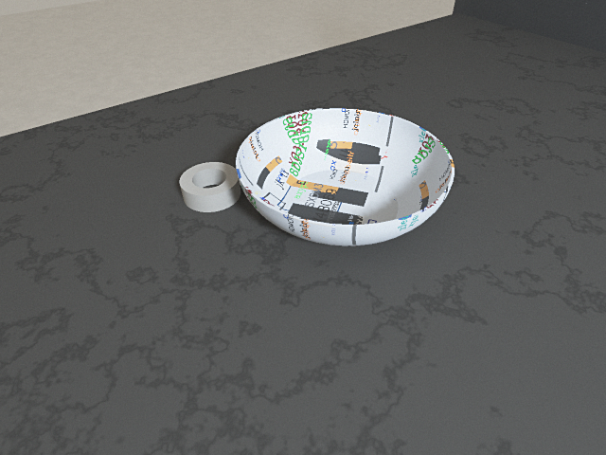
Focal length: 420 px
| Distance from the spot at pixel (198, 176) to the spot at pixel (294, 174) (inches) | 3.7 |
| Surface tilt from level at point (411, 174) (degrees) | 43 |
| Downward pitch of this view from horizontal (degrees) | 42 |
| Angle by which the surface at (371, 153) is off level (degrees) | 43 |
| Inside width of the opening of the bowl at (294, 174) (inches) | 7.1 |
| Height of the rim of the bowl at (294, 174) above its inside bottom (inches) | 2.0 |
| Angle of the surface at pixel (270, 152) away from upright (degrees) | 35 |
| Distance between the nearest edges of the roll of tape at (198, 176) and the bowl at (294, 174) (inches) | 0.6 |
